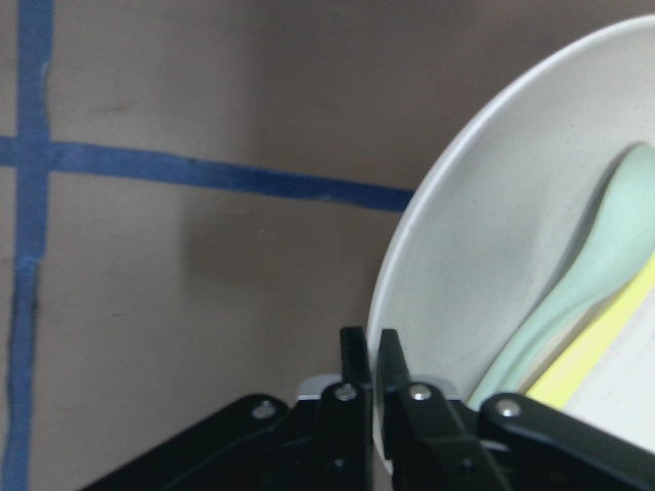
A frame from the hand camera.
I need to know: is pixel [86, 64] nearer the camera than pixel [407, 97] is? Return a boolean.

True

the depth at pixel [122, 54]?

Estimated at 15.9 centimetres.

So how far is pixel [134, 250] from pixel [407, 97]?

It's about 12.0 centimetres.

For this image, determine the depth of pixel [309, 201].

That's 19.2 centimetres.

